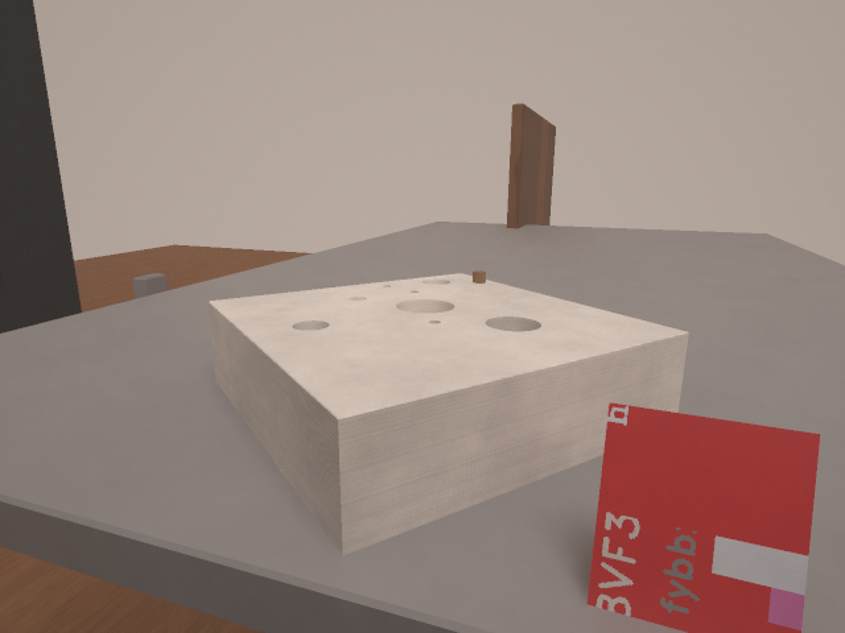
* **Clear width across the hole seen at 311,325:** 21 millimeters
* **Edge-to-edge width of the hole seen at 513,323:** 33 millimeters
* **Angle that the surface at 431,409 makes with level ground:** 90°
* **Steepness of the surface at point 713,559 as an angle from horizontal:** 72°
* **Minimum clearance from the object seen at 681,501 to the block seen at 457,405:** 55 millimeters
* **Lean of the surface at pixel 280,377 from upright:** 1°
